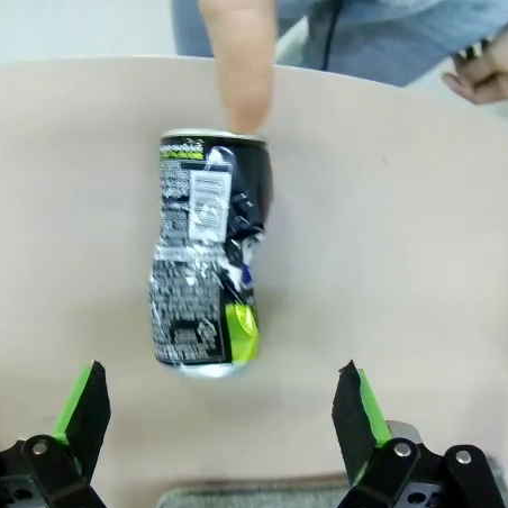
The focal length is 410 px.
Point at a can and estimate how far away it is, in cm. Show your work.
Location: (208, 264)
Edge pixels: (199, 374), (219, 132)
Size in the image = sqrt((219 - 199)^2 + (374 - 132)^2) = 243 px
Real size ≈ 10.3 cm
Distance = focal length * real size / size in the image = 410 * 10.3 / 243 = 17.4 cm
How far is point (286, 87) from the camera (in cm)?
20.4
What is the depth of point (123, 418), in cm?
22.8
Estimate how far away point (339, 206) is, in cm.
21.5
